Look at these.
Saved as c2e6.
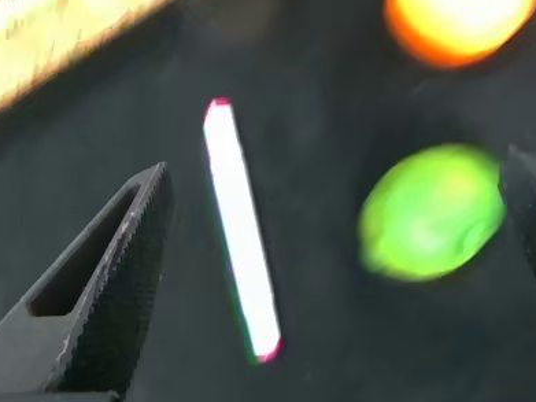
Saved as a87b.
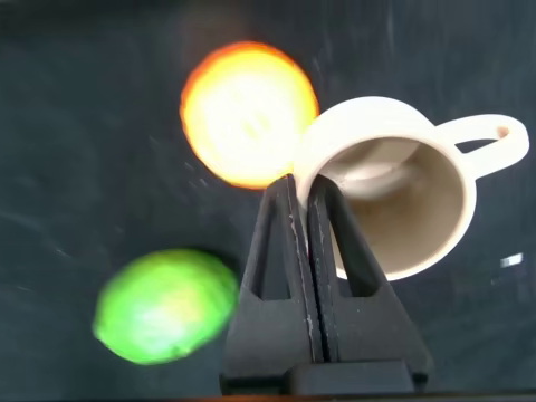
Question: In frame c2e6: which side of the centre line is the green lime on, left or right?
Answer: Right

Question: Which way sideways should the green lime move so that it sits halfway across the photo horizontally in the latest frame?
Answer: Right

